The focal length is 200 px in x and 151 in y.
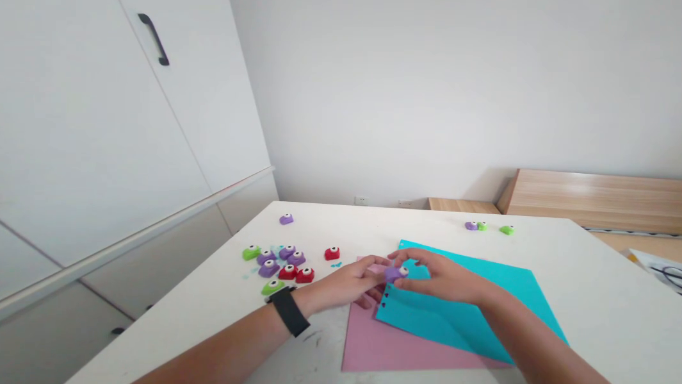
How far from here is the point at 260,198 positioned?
113.3 cm

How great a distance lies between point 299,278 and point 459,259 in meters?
0.351

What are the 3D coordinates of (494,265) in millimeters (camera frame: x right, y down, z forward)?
(349, 226, 415)

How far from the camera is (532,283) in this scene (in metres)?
0.363

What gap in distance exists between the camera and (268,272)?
456 mm

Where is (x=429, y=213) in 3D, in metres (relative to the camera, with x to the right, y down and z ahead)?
(0.279, 0.093, 0.600)

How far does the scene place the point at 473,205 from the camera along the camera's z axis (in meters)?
1.099

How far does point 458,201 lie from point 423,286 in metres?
1.051

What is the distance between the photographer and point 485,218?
553 millimetres

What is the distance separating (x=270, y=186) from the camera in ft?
3.885

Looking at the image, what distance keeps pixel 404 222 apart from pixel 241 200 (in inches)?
30.19

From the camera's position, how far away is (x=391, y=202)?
50.93 inches

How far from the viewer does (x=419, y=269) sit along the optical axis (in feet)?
1.037

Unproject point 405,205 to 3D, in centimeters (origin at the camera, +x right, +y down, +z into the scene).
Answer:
(41.3, 11.4, 124.3)

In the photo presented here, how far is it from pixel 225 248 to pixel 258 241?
65 millimetres

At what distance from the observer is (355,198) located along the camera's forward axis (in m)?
1.387
